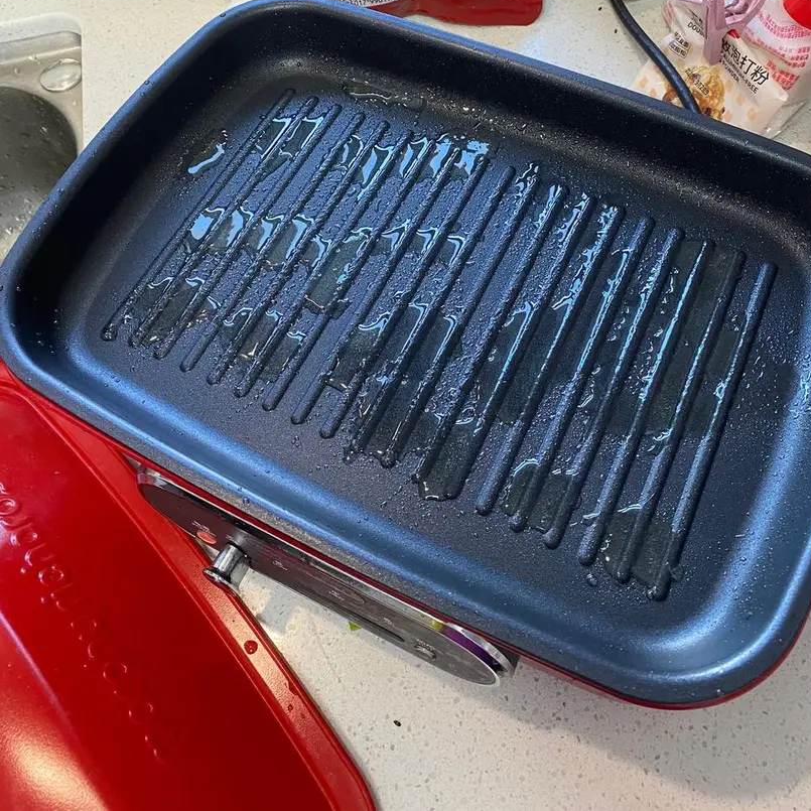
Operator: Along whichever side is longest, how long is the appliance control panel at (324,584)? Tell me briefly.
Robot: Looks like 18.0 cm.
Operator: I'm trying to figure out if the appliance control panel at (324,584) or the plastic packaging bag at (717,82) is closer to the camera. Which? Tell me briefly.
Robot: The appliance control panel, I think.
